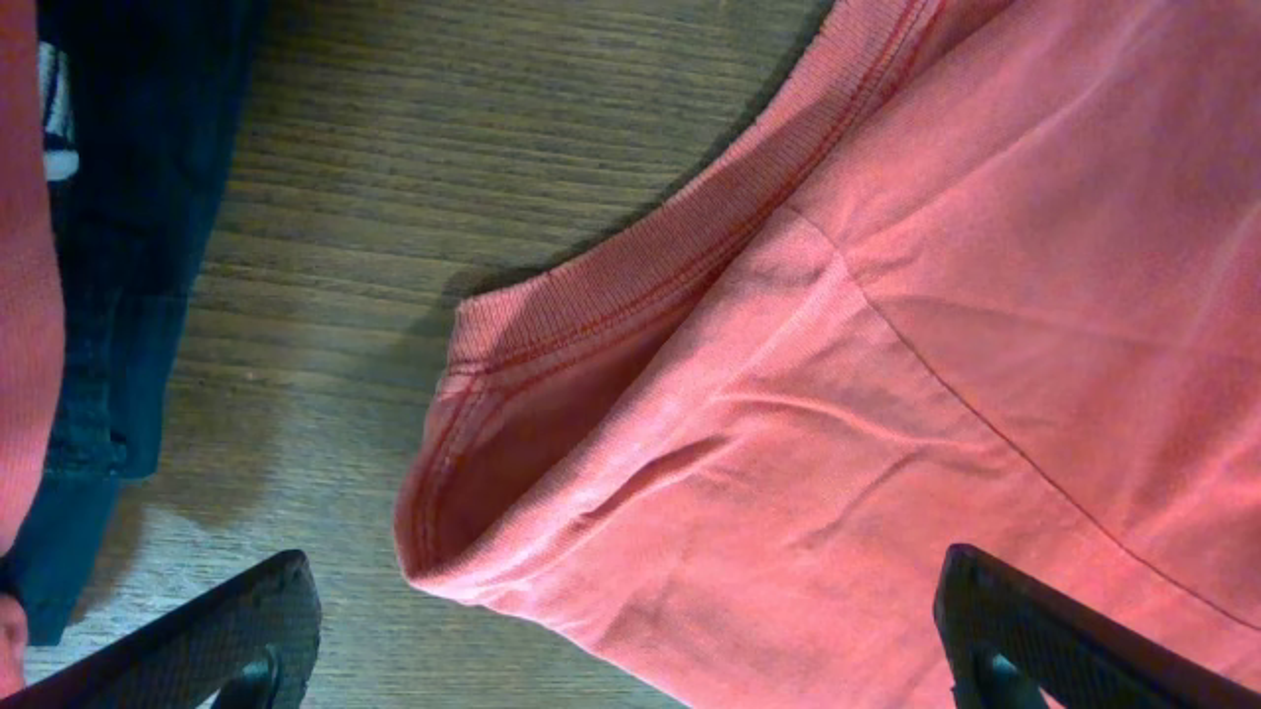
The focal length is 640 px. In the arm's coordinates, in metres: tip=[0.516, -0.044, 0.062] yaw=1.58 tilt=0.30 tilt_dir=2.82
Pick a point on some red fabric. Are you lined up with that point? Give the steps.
Red fabric: at (32, 335)
Going straight down, the gripper lands at: (601, 454)
Offset right in the picture ≈ -0.094 m
Offset up in the picture ≈ 0.034 m
Picture right, in the arm's axes = (cos(yaw), sin(yaw)) = (cos(1.58), sin(1.58)) = (-0.009, 1.000)
Picture up, in the arm's axes = (-sin(yaw), cos(yaw)) = (-1.000, -0.009)
Move = offset right · picture right + offset up · picture up = -0.094 · (-0.009, 1.000) + 0.034 · (-1.000, -0.009) = (-0.033, -0.094) m
Target = tip + move = (0.516, -0.044) + (-0.033, -0.094) = (0.483, -0.138) m
Distance to move = √((-0.033)² + (-0.094)²) = 0.100 m
Lined up (within 0.02 m)? 0.100 ≥ 0.02, so no
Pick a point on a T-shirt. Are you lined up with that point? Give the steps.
T-shirt: at (903, 353)
Going straight down, the gripper lands at: (601, 454)
Offset right in the picture ≈ 0.078 m
Offset up in the picture ≈ 0.022 m
Picture right, in the arm's axes = (cos(yaw), sin(yaw)) = (cos(1.58), sin(1.58)) = (-0.009, 1.000)
Picture up, in the arm's axes = (-sin(yaw), cos(yaw)) = (-1.000, -0.009)
Move = offset right · picture right + offset up · picture up = 0.078 · (-0.009, 1.000) + 0.022 · (-1.000, -0.009) = (-0.023, 0.078) m
Target = tip + move = (0.516, -0.044) + (-0.023, 0.078) = (0.493, 0.034) m
Distance to move = √((-0.023)² + 0.078²) = 0.081 m
Lined up (within 0.02 m)? 0.081 ≥ 0.02, so no
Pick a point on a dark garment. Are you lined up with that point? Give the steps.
Dark garment: at (154, 50)
Going straight down, the gripper lands at: (601, 454)
Offset right in the picture ≈ -0.080 m
Offset up in the picture ≈ 0.082 m
Picture right, in the arm's axes = (cos(yaw), sin(yaw)) = (cos(1.58), sin(1.58)) = (-0.009, 1.000)
Picture up, in the arm's axes = (-sin(yaw), cos(yaw)) = (-1.000, -0.009)
Move = offset right · picture right + offset up · picture up = -0.080 · (-0.009, 1.000) + 0.082 · (-1.000, -0.009) = (-0.081, -0.081) m
Target = tip + move = (0.516, -0.044) + (-0.081, -0.081) = (0.435, -0.125) m
Distance to move = √((-0.081)² + (-0.081)²) = 0.115 m
Lined up (within 0.02 m)? 0.115 ≥ 0.02, so no
